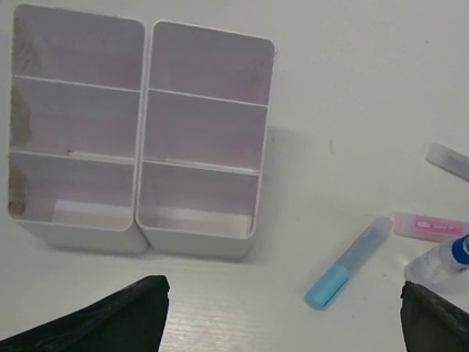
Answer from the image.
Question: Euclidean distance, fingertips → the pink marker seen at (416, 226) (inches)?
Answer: About 12.8 inches

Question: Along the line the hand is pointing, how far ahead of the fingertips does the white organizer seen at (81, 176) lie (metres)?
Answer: About 0.179 metres

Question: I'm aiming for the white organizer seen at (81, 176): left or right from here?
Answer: Left

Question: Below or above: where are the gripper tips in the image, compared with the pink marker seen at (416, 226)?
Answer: Below

